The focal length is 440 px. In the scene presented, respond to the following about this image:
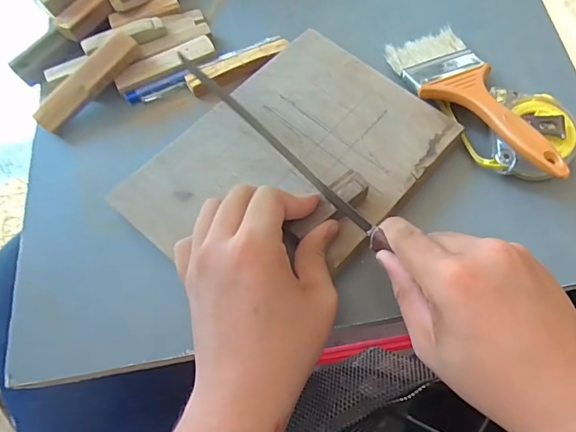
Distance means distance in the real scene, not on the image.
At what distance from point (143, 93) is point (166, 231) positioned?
0.142 metres

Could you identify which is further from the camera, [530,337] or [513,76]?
[513,76]

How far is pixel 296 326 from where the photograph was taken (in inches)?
9.06

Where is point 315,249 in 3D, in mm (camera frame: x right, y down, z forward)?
(19, 21, 277)

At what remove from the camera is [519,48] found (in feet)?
1.214

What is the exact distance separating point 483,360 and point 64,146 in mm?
352

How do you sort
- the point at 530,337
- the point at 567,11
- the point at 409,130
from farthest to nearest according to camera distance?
the point at 567,11, the point at 409,130, the point at 530,337

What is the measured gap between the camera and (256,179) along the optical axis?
320mm

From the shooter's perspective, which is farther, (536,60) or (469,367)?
(536,60)

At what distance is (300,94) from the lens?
35.6 cm

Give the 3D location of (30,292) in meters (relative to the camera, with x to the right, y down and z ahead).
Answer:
(-0.176, 0.055, 0.337)

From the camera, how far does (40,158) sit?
1.238 feet

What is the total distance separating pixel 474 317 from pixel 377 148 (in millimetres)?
172

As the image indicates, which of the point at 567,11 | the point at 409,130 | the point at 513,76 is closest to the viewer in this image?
the point at 409,130

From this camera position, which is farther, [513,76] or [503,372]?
[513,76]

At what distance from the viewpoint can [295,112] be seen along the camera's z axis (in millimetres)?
349

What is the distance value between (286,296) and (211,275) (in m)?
0.040

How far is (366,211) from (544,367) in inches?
6.23

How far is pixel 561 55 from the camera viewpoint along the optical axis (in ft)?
1.200

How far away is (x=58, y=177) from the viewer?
38.1 cm

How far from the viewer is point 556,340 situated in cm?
18.2

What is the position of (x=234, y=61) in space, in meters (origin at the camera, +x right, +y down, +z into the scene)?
(-0.042, -0.129, 0.385)

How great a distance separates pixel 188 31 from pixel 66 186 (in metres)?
0.165
